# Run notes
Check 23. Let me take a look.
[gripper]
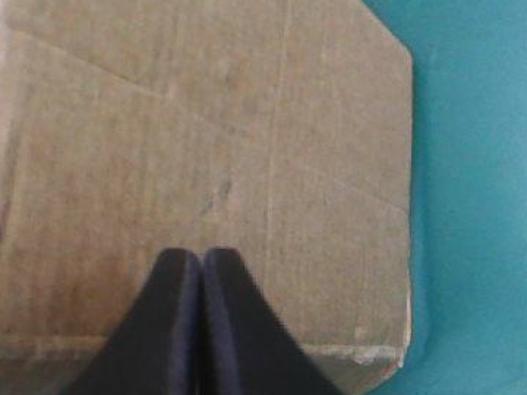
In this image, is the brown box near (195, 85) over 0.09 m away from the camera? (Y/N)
Y

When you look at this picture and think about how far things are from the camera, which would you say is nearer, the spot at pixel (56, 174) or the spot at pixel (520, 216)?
The spot at pixel (56, 174)

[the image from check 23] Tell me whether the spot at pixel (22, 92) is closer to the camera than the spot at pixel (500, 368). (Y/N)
Y

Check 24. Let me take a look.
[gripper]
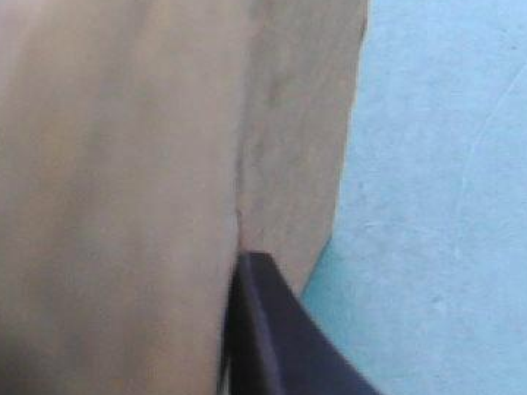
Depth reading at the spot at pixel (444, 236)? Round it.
Roughly 0.21 m

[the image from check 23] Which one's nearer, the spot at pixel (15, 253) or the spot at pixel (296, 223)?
The spot at pixel (15, 253)

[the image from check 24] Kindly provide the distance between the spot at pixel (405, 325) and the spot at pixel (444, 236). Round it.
Roughly 0.03 m

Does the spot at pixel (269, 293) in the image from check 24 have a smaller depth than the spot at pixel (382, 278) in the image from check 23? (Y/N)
Y

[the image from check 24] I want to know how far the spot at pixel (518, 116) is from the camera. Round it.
Roughly 0.23 m

